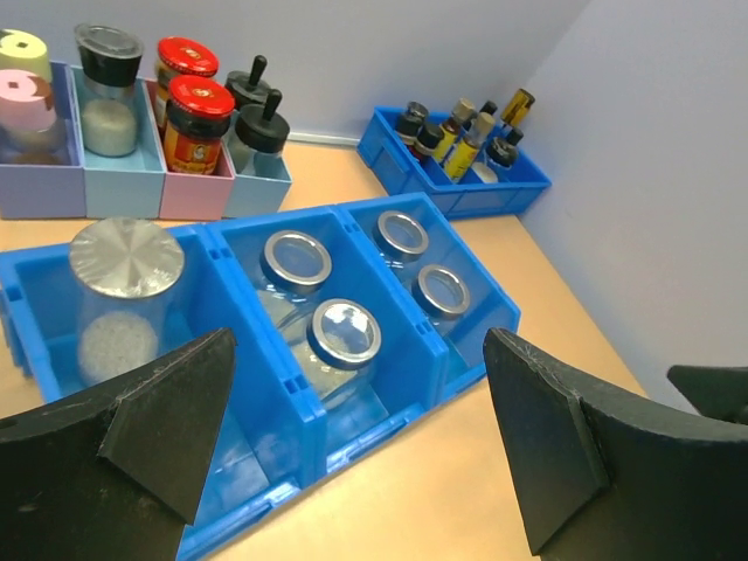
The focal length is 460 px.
**Compute the distance along the gripper's forward axis from the finger tips to the silver lid seen at 123,257. Give it in centimeters.**
12.1cm

**left or right to line up w/ the silver lid seen at 123,257?**
left

**The jar seen at 201,105, relative to the gripper: left side or right side?**
left

**Compute the distance along the gripper's forward axis from the finger tips to the jar seen at 201,105. Give it in centimeters.**
34.9cm

